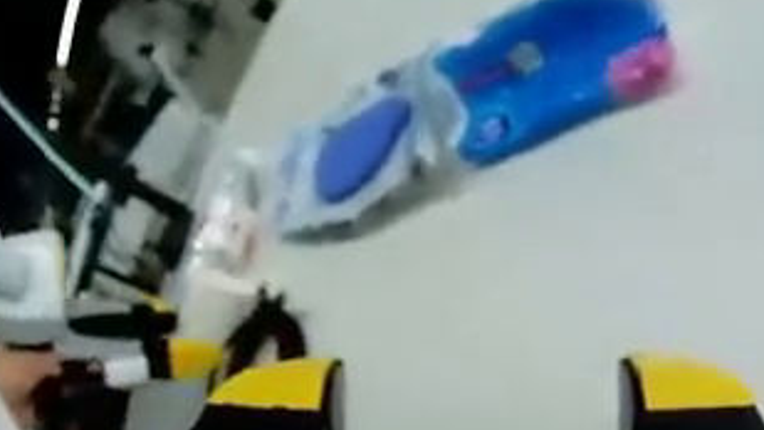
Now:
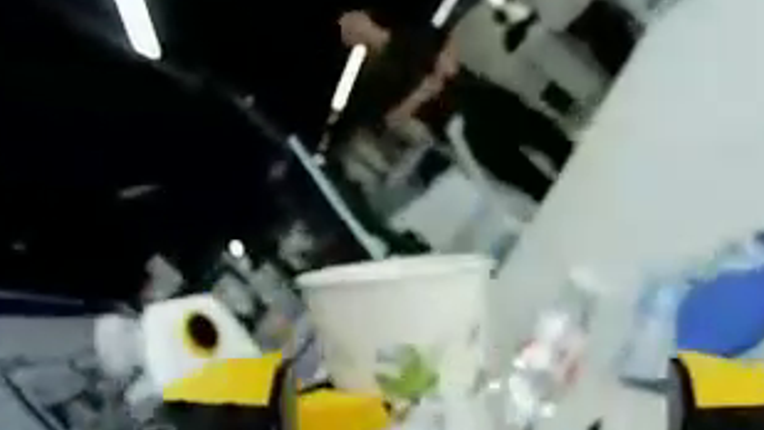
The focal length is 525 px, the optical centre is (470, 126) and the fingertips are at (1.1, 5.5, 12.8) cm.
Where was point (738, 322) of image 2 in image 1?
[360, 159]
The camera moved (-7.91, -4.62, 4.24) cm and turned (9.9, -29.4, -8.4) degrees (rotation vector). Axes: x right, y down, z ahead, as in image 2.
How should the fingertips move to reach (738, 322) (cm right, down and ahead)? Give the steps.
Same point in image 1: (360, 159)
Lens distortion: too large to triangulate
Depth by eye ≈ 30.0 cm
Right of the camera ≈ 17.9 cm
Down from the camera ≈ 13.2 cm
From the fingertips = (right, down, depth) - fingertips = (17.9, 13.2, 30.0) - (1.1, 5.5, 12.8) = (16.8, 7.7, 17.2) cm
Between the fingers? no
